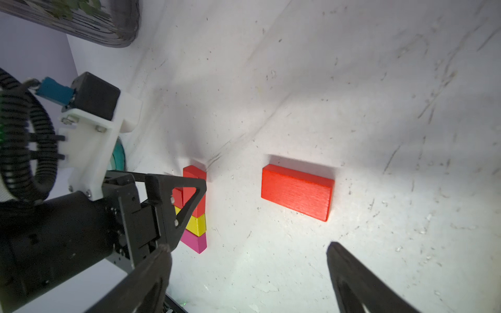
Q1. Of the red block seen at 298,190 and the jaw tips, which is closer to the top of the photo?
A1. the red block seen at 298,190

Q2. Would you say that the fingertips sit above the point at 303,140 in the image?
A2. nope

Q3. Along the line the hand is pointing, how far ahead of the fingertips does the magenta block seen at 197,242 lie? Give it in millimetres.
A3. 109 mm

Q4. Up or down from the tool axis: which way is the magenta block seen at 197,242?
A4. down

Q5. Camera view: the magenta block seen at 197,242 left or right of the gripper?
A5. left

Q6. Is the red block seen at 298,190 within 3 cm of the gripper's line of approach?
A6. nope

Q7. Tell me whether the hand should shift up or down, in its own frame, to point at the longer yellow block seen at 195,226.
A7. down

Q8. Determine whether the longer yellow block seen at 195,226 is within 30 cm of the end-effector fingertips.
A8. yep

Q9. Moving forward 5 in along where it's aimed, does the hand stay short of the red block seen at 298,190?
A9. nope

